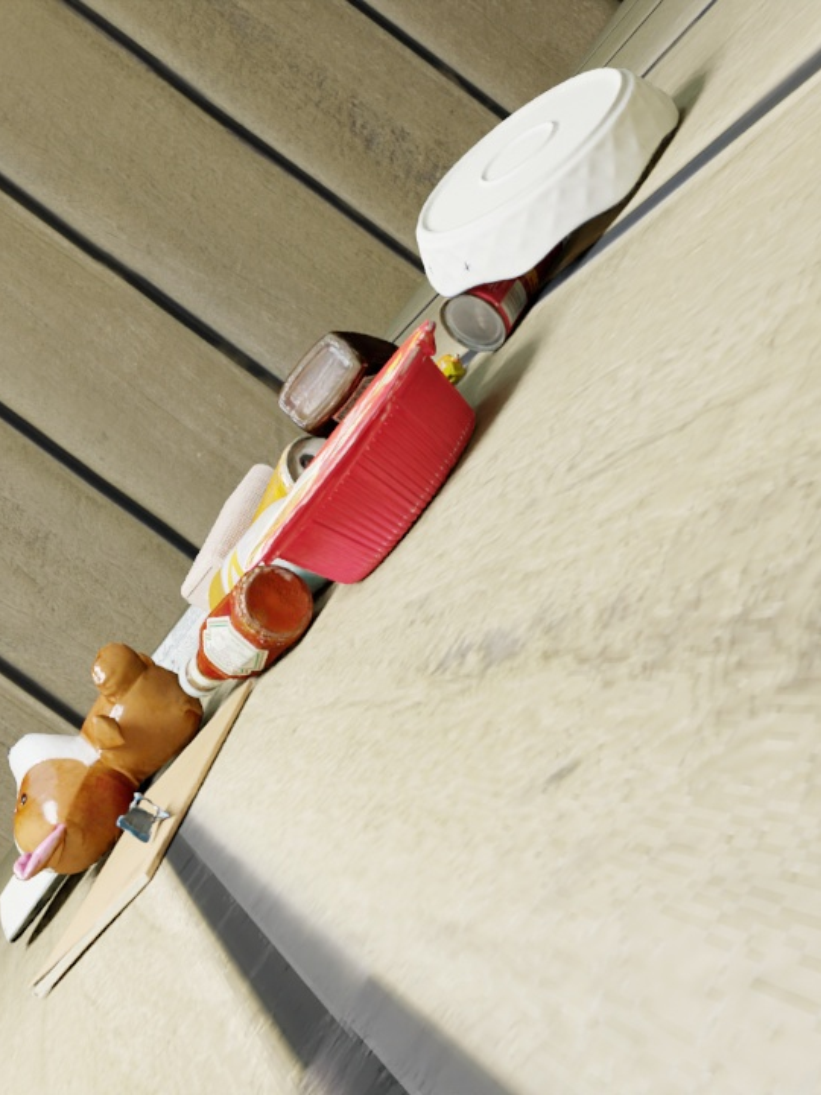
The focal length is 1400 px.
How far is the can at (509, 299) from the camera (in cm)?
102.7
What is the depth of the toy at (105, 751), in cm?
111.6
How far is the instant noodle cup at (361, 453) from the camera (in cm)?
86.9
